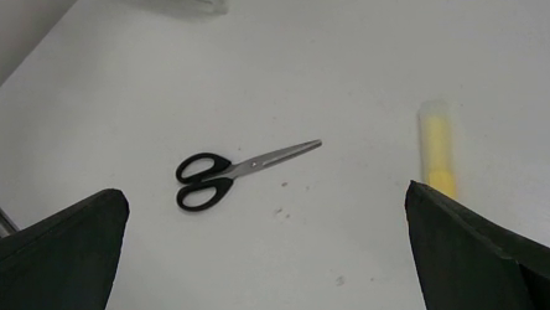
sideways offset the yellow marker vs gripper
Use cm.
right 14.0 centimetres
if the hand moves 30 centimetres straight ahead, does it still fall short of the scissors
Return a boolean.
false
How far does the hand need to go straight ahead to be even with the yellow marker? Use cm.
around 20.9 centimetres
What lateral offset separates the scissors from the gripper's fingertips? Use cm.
left 5.6 centimetres
